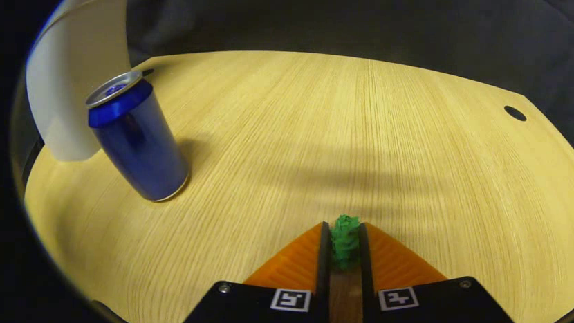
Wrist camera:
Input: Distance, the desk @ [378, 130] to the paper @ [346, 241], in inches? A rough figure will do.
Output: roughly 6 in
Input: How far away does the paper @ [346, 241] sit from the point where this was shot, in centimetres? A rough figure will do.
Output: roughly 13 cm
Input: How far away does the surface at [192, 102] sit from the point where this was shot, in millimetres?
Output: roughly 302 mm
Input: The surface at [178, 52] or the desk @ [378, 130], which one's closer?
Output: the desk @ [378, 130]
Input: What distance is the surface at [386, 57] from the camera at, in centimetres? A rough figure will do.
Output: roughly 35 cm
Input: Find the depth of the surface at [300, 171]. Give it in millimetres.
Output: roughly 199 mm
